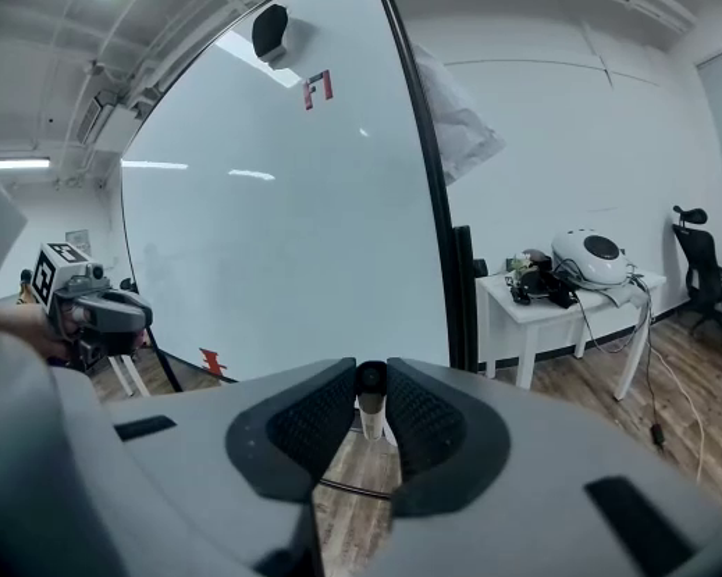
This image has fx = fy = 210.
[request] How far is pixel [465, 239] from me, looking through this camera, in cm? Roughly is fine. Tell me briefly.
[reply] About 23 cm.
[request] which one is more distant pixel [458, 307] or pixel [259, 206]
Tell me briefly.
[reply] Farther: pixel [259, 206]
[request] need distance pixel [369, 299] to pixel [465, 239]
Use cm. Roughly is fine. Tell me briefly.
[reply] Roughly 16 cm in a straight line.
